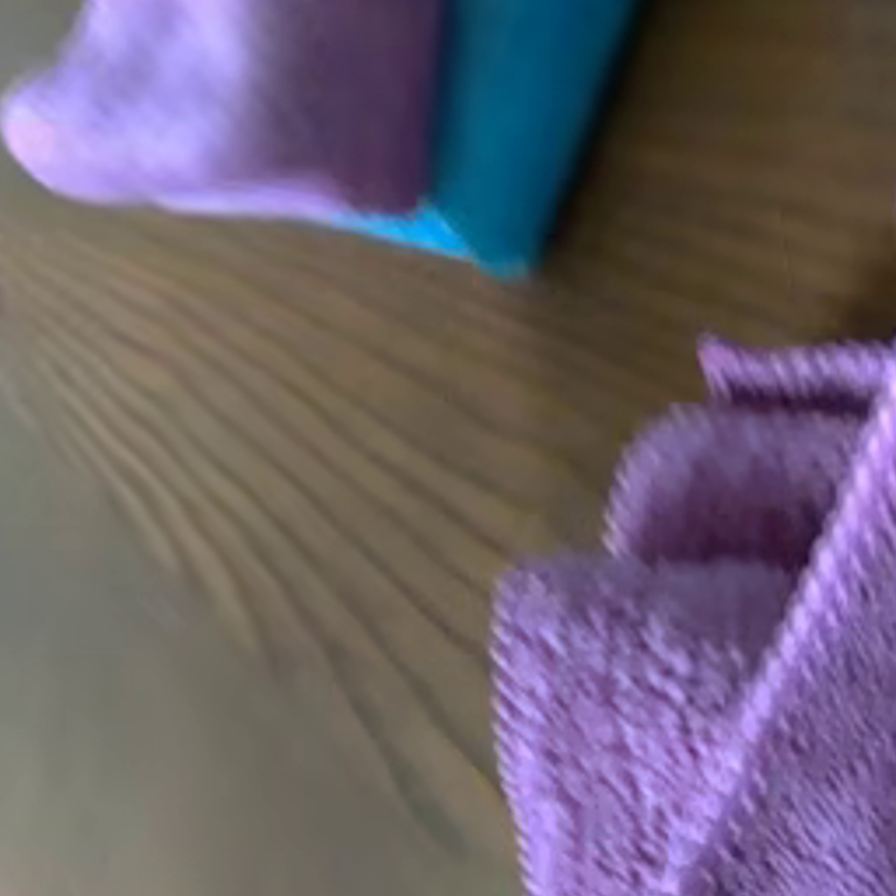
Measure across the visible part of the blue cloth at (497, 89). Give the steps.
Physical size ~ 2.7 cm
Opposite edges: (446, 68), (588, 126)
Size in pixels = sqrt((588 - 446)**2 + (126 - 68)**2) = 153 px
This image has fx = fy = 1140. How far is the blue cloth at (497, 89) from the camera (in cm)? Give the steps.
Depth = focal length * physical size / size in pixels = 1140 * 2.7 / 153 = 20.1 cm
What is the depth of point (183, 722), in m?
0.33
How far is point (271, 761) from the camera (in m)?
0.29
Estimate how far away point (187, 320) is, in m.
0.35
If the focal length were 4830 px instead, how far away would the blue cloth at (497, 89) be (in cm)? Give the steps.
Depth = focal length * physical size / size in pixels = 4830 * 2.7 / 153 = 85.2 cm
